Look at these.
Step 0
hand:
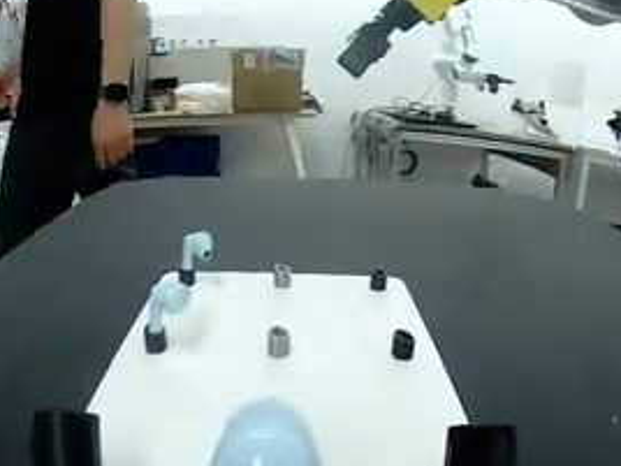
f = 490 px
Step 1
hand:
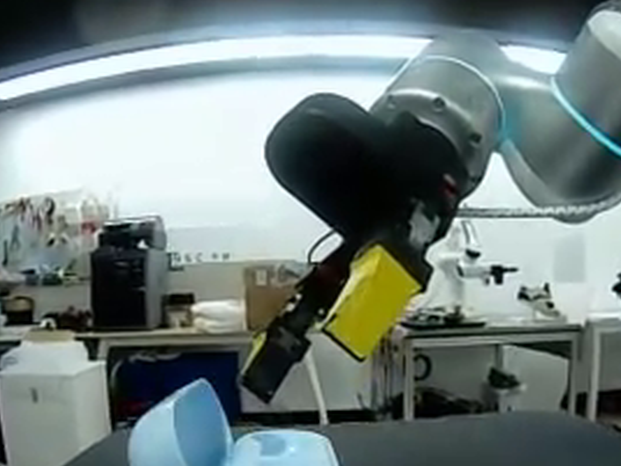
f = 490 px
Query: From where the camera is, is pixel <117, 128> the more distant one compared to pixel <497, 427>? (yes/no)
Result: Yes
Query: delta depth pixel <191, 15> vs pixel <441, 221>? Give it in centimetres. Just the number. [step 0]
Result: 231.9
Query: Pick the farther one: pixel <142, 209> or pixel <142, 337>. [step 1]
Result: pixel <142, 209>
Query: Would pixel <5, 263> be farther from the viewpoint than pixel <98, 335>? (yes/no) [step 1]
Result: Yes
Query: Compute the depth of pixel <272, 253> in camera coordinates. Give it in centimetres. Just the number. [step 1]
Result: 312.8
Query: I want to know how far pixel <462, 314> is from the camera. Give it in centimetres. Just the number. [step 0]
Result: 29.9
